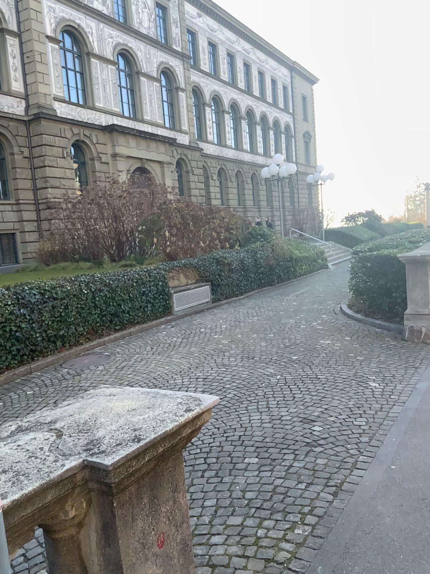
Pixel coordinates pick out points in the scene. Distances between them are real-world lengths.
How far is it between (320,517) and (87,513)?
6.26 feet

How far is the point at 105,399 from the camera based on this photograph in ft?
5.17

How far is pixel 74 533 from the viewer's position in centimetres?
132

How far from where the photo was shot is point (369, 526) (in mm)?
2652

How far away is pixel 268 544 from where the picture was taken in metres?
2.54

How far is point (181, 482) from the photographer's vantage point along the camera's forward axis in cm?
155

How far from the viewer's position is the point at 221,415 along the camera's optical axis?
4.74m

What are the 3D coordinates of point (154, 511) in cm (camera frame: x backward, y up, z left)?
(-143, -69, 18)

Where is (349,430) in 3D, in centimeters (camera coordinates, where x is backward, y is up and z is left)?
(-402, -126, -114)

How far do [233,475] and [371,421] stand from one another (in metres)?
1.44

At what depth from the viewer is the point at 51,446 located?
1.22 metres

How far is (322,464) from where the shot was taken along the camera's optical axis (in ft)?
11.3

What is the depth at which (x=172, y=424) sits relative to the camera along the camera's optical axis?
1381 mm

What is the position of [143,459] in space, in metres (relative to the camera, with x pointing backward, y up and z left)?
(-1.33, -0.50, 0.20)
